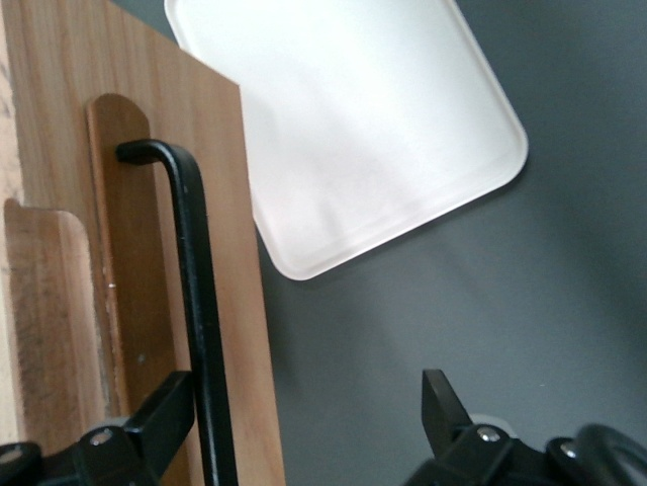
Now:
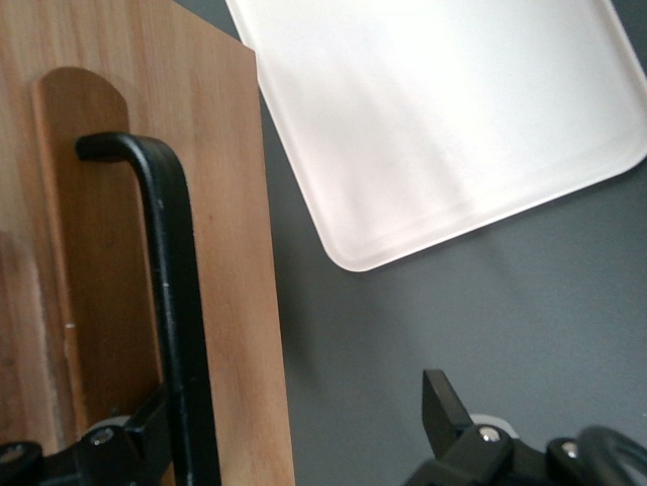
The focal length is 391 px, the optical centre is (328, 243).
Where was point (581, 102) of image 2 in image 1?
[471, 131]
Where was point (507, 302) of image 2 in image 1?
[430, 298]
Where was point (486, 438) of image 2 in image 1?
on the gripper
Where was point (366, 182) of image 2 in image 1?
[308, 204]
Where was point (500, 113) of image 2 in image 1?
[411, 142]
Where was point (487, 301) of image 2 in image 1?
[414, 299]
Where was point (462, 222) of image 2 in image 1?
[388, 232]
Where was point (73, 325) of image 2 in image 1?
moved
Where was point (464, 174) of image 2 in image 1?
[387, 192]
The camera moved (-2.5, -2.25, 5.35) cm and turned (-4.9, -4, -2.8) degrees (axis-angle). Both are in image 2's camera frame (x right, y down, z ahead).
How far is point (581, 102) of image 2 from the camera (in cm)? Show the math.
Same point in image 1: (471, 131)
Lens distortion: small
Corrected for the turn = (471, 131) rotated by (4.9, 4, 2.8) degrees = (514, 98)
Parallax in x = 514 - 581 = -67 px
Pixels from centre = 514 - 328 = 186 px
Depth = (focal length · move right - pixels from centre · move ahead) / parallax = (391 · (-2.5) - 186 · 5.35) / (-67) = (-977.5 - 995.1) / (-67) = -1972.6 / (-67) = 29.4 cm
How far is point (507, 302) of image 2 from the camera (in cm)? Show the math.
Same point in image 1: (430, 298)
Lens distortion: small
Corrected for the turn = (430, 298) rotated by (4.9, 4, 2.8) degrees = (457, 271)
Parallax in x = 457 - 507 = -50 px
Pixels from centre = 457 - 328 = 129 px
Depth = (focal length · move right - pixels from centre · move ahead) / parallax = (391 · (-2.5) - 129 · 5.35) / (-50) = (-977.5 - 690.15) / (-50) = -1667.65 / (-50) = 33.4 cm
